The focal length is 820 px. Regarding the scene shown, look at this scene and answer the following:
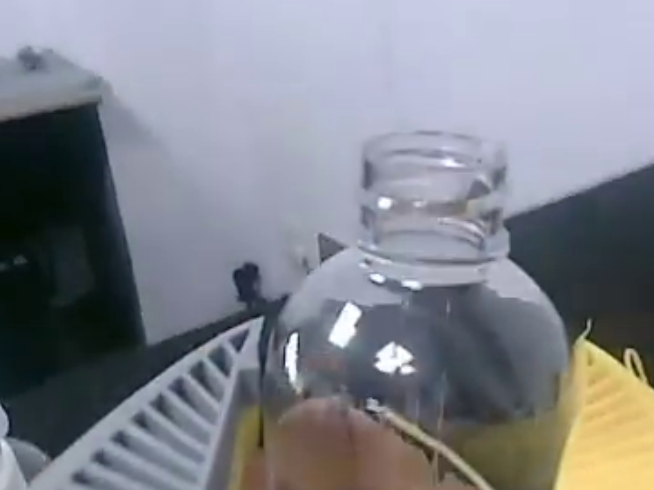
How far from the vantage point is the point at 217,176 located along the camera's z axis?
1.513 meters

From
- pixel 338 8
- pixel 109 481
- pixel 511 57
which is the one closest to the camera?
pixel 109 481

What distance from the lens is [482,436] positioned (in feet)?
0.351

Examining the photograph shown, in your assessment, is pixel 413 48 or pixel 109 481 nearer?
pixel 109 481

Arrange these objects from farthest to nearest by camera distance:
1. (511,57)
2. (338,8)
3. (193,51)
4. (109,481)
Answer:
(193,51) → (338,8) → (511,57) → (109,481)

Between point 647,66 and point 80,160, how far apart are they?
3.392ft

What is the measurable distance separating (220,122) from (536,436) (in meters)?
1.380

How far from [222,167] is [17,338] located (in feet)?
1.539

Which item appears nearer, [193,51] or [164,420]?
[164,420]

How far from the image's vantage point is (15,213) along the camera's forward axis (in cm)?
147.6

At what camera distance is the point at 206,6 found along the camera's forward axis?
1.371 m

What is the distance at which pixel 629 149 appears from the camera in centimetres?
80.1

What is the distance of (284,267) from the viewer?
4.833 feet

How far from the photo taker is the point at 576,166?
0.861 meters

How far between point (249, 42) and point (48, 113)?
0.385m

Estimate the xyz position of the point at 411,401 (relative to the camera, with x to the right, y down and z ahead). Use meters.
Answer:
(0.011, 0.020, 0.106)

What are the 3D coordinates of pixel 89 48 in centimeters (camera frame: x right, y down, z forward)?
(-43.1, -35.9, 151.3)

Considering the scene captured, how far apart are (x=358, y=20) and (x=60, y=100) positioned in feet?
2.001

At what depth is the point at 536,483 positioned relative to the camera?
0.359ft

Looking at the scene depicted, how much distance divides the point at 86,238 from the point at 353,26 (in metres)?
0.711

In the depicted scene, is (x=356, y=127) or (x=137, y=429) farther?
(x=356, y=127)

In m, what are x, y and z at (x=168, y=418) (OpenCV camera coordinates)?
(-0.020, 0.022, 0.110)

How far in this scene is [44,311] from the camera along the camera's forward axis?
1.554 meters
